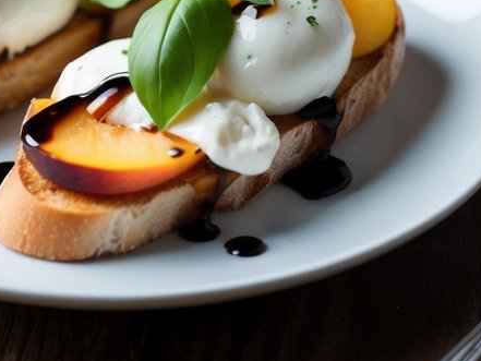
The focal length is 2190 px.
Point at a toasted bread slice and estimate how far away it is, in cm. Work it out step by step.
Position in the image: (182, 196)
Endpoints: (8, 244), (397, 73)
Size in the image = sqrt((397 - 8)^2 + (244 - 73)^2) = 425 px
True size: about 10.5 cm
Distance = focal length * true size / size in the image = 2190 * 10.5 / 425 = 54.1 cm
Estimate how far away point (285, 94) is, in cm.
55.8
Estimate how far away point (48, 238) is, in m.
0.54
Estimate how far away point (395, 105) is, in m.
0.59
